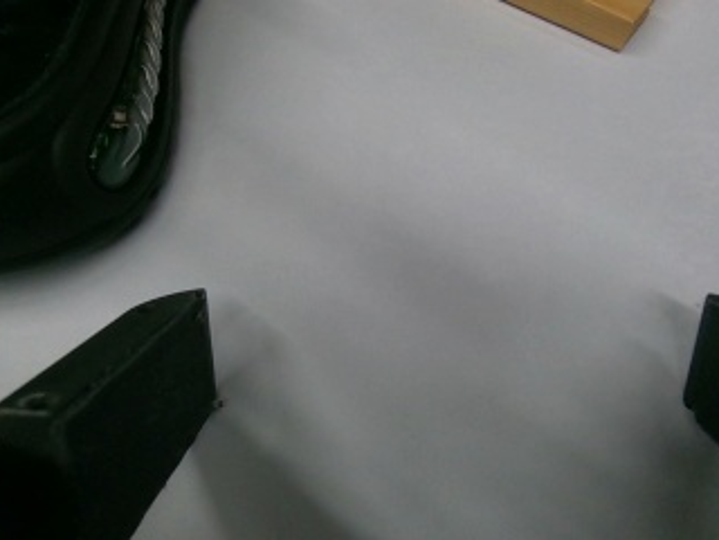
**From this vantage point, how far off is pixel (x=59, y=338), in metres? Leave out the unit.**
0.134

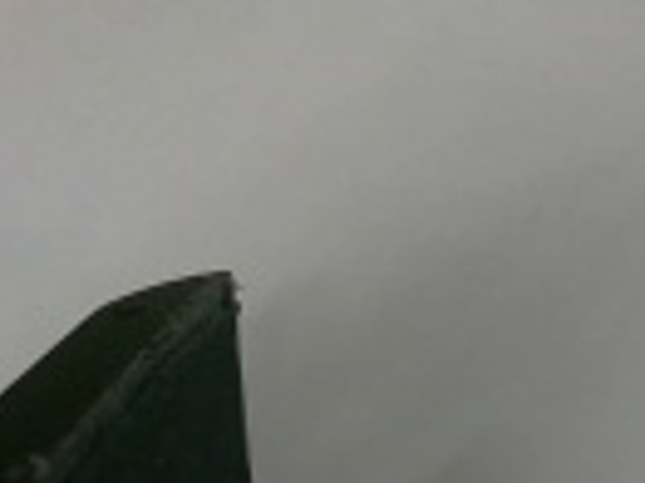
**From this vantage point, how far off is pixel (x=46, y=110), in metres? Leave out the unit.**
0.160

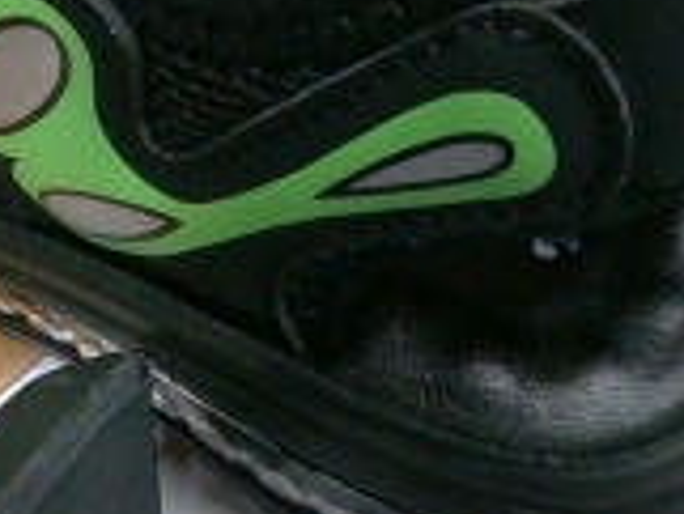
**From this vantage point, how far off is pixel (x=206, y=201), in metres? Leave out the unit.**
0.092

